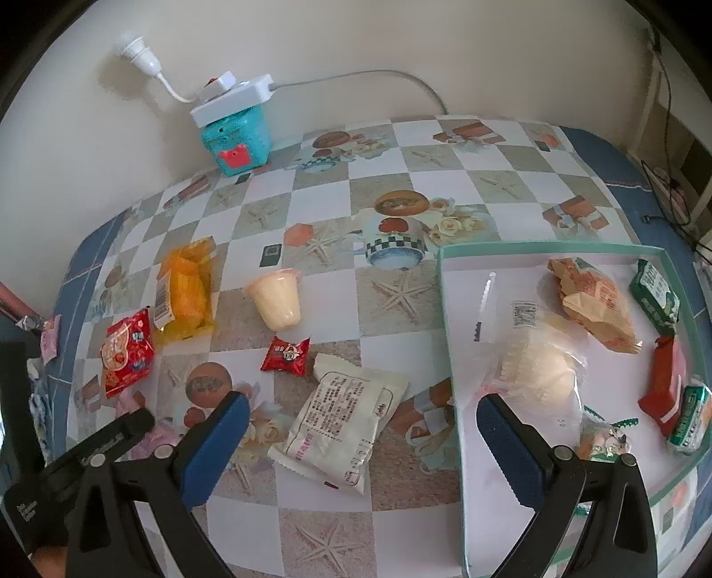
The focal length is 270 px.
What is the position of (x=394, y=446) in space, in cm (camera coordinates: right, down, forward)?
(2.2, 8.5, 16.1)

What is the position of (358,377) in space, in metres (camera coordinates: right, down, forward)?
(-0.001, 0.042, 0.178)

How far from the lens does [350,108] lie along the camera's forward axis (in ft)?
1.05

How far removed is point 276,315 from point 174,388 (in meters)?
0.13

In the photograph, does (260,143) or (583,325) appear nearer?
(583,325)

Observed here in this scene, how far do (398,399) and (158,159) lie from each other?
0.52m

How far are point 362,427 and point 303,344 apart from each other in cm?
7.1

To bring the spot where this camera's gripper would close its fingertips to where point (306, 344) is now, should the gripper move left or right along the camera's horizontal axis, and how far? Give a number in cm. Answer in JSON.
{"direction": "left", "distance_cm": 3.8}

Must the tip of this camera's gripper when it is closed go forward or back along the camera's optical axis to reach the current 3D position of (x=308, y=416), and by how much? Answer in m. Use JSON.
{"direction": "forward", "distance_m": 0.030}

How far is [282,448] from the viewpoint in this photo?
0.15 metres

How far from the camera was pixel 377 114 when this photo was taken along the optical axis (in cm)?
33.1

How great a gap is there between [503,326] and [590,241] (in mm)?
144

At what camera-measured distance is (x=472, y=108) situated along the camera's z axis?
0.32 meters

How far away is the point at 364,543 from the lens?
0.13m

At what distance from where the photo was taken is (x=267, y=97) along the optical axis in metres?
0.24

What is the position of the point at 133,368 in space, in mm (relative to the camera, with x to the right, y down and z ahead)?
(-212, 51, 186)

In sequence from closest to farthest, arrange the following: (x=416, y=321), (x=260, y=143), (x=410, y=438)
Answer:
(x=410, y=438) < (x=416, y=321) < (x=260, y=143)

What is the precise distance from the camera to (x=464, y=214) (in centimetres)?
23.3

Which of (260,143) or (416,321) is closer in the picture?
(416,321)

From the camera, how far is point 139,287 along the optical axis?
0.27 meters

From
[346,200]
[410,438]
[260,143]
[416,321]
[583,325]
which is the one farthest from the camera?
[260,143]

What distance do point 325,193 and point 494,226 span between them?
17.5 centimetres

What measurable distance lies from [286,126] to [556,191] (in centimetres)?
38.2

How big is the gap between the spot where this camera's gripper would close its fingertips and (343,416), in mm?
39

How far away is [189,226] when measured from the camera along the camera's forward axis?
0.969ft

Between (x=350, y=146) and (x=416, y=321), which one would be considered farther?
(x=350, y=146)

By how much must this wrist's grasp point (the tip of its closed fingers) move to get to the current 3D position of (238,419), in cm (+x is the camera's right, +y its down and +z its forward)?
(-4.8, 0.4, -3.6)
